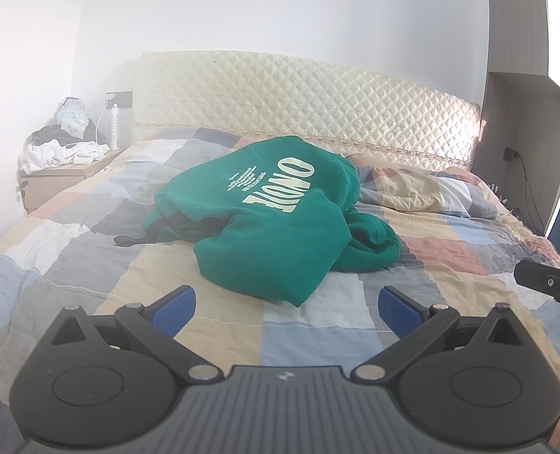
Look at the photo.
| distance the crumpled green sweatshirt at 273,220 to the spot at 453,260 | 0.531 m |
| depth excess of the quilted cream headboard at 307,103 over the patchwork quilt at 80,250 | 0.810 m |
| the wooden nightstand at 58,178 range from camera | 0.993 m |
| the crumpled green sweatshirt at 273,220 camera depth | 0.578 m |
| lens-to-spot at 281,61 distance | 1.246 m |
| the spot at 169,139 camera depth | 1.097 m |
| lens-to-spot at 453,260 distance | 0.702 m |
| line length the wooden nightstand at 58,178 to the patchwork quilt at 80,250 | 0.793 m |
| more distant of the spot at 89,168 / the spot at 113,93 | the spot at 113,93 |
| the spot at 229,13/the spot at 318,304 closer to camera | the spot at 318,304 |
